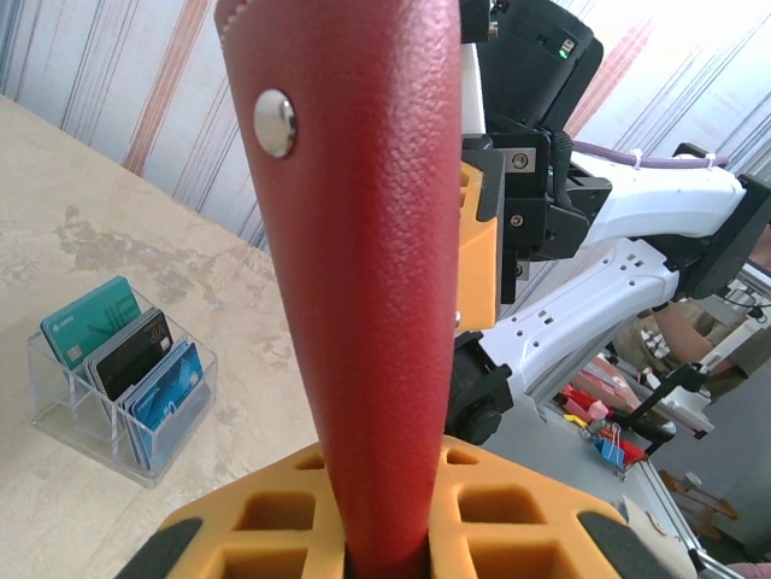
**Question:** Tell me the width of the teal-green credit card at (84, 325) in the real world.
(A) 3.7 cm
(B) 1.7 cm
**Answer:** (A)

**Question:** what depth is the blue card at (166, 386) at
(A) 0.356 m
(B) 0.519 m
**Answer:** (A)

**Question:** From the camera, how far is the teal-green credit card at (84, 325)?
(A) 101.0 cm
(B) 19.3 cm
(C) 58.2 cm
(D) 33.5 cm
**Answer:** (D)

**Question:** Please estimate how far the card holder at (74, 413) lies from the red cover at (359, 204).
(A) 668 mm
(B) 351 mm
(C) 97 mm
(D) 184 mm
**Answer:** (B)

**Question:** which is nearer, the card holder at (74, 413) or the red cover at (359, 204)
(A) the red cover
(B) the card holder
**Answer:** (A)

